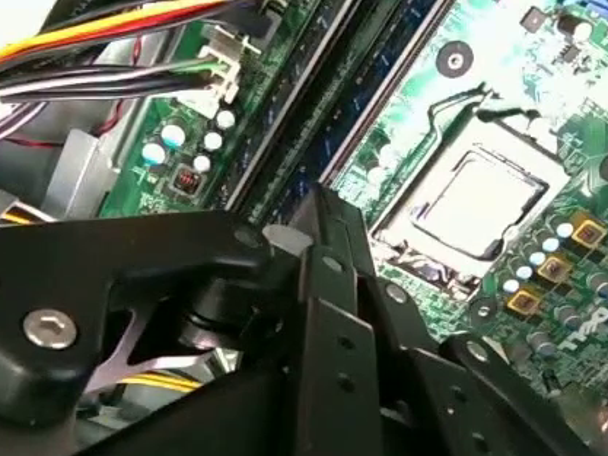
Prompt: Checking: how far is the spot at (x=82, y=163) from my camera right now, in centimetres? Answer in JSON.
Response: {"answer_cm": 21.0}

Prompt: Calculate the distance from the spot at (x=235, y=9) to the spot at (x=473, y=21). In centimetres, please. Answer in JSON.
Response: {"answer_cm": 8.0}

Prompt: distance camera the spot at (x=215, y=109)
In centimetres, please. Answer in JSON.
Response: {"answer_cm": 17.5}

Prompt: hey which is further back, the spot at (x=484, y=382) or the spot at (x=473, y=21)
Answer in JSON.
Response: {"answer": "spot at (x=473, y=21)"}

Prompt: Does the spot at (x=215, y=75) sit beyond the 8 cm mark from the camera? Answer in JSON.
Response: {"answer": true}

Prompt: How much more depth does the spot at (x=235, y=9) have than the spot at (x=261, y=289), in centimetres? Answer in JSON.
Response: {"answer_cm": 3.8}

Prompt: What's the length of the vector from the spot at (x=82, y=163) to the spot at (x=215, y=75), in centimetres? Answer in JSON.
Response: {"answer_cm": 7.3}

